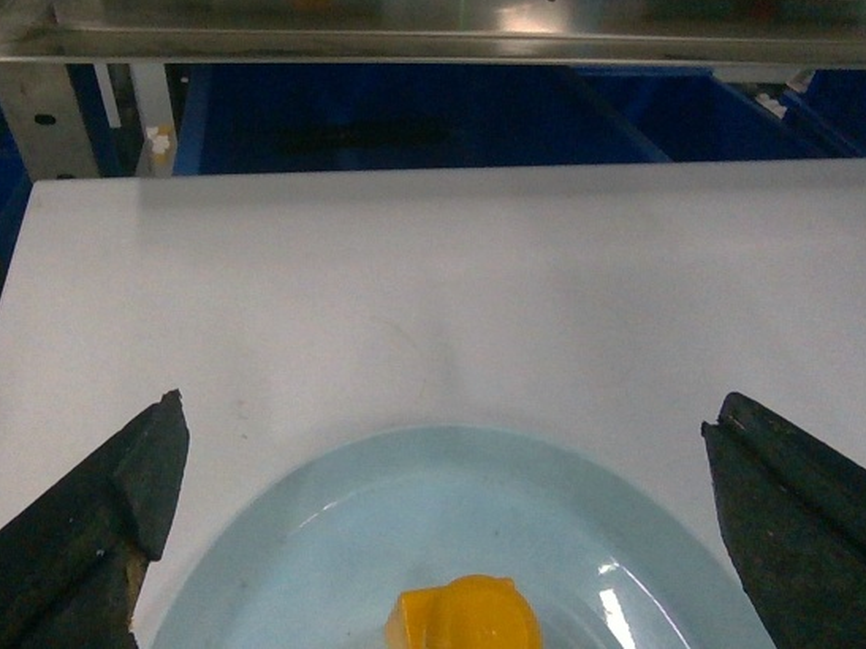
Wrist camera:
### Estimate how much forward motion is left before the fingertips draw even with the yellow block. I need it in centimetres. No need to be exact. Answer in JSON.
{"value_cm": 1}

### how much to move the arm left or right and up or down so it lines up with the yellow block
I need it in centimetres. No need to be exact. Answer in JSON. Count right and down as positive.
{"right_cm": 1, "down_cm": 6}

